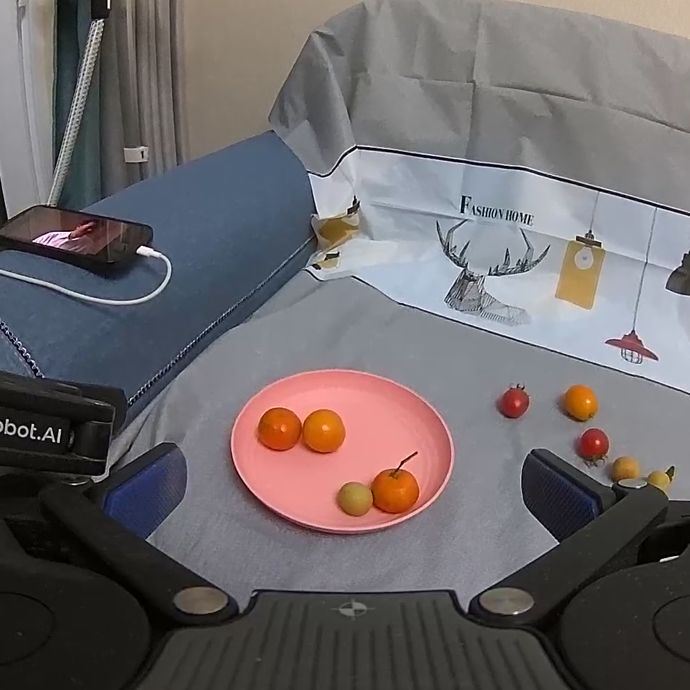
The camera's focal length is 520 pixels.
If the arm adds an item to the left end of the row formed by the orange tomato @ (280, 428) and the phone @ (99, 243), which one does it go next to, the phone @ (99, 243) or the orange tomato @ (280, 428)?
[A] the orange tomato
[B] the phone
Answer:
B
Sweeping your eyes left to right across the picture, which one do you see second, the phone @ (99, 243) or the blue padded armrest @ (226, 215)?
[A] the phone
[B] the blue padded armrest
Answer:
B
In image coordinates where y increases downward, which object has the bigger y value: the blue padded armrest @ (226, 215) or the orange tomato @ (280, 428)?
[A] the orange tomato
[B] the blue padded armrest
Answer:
A
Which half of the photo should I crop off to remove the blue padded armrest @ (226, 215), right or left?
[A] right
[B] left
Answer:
B
